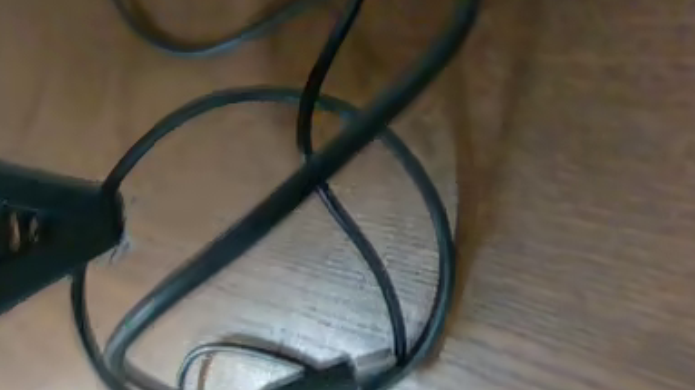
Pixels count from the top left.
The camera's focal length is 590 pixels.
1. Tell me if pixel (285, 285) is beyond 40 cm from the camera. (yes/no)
no
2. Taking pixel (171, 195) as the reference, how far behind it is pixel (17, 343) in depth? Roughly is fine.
14 cm
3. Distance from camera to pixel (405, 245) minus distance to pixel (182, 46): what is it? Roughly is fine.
-6 cm
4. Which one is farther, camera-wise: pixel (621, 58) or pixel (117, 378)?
pixel (117, 378)
